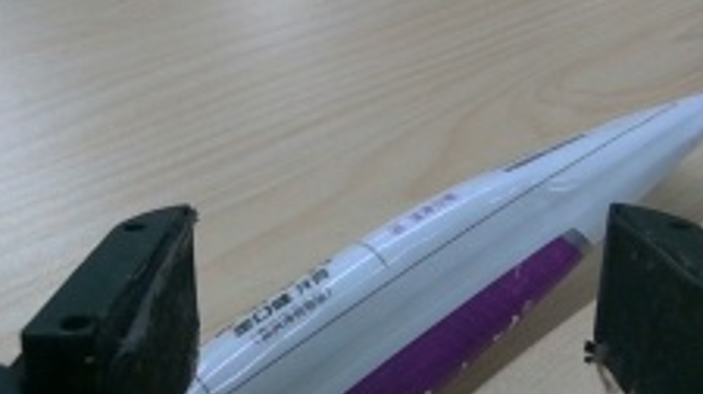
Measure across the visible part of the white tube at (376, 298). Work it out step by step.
Real span ≈ 3.4 cm
Edge pixels: (340, 253), (443, 383)
Apparent span = √((443 − 340)² + (383 − 253)²) = 166 px
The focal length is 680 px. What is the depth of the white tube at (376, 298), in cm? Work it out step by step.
Distance = focal length × real span ÷ apparent span = 680 × 3.4 ÷ 166 = 13.9 cm
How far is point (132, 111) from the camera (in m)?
0.245
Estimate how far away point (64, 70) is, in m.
0.269
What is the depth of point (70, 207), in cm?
20.2
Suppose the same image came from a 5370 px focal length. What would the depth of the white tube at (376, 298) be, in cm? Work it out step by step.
Distance = focal length × real span ÷ apparent span = 5370 × 3.4 ÷ 166 = 110.0 cm
